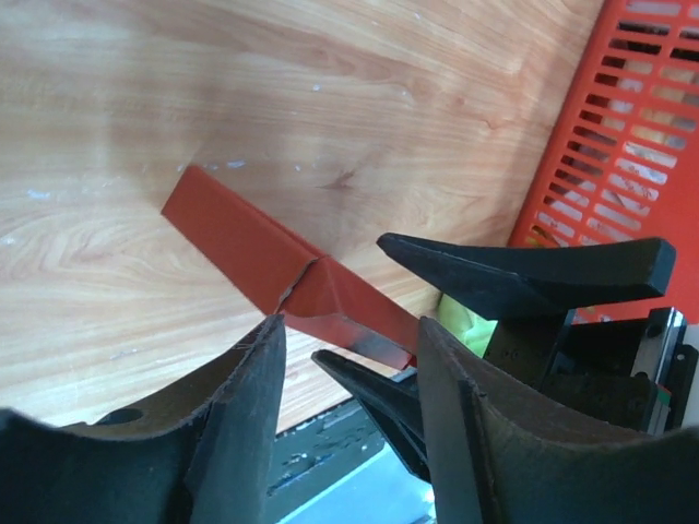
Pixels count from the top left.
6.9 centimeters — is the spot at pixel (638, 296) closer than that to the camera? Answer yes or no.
no
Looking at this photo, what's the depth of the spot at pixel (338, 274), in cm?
I'd say 16.0 centimeters.
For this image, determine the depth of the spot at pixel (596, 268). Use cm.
About 17.9 centimeters from the camera.
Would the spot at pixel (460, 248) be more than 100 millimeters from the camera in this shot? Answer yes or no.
yes
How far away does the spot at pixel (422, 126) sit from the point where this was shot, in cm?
Roughly 30.1 centimeters.
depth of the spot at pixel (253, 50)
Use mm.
The depth is 193 millimeters.
